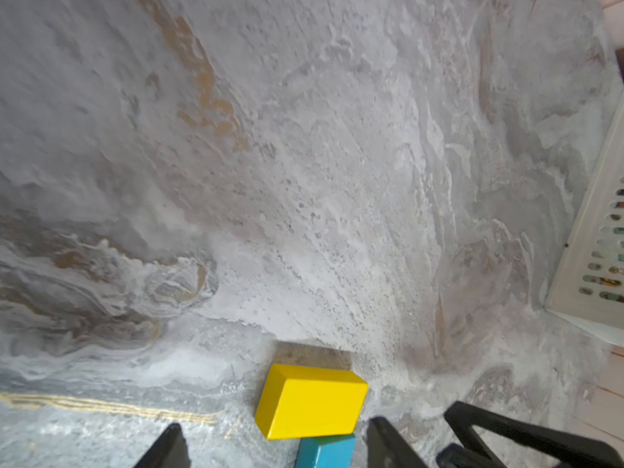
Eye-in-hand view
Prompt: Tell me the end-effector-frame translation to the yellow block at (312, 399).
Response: Right by 1.8 centimetres, down by 3.5 centimetres, forward by 4.1 centimetres

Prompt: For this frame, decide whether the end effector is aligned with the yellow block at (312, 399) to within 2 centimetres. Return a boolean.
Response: False

